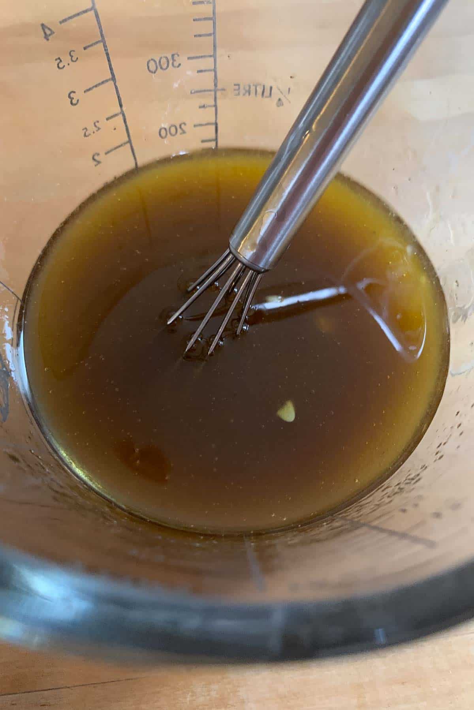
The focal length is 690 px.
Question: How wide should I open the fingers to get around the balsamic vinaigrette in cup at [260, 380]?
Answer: 8.5 centimetres

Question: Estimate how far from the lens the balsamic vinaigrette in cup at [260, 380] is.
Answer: 13.5 centimetres

